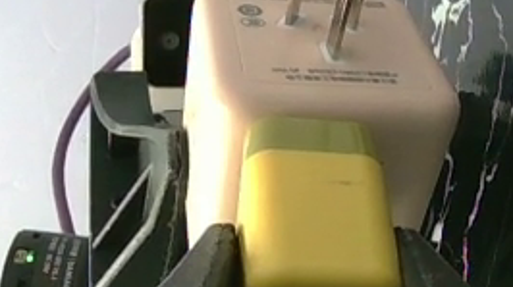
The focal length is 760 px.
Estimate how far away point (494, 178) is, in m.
0.203
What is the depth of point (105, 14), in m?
0.786
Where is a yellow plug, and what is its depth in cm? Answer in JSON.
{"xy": [323, 278], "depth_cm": 11.7}
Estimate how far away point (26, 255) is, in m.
0.333
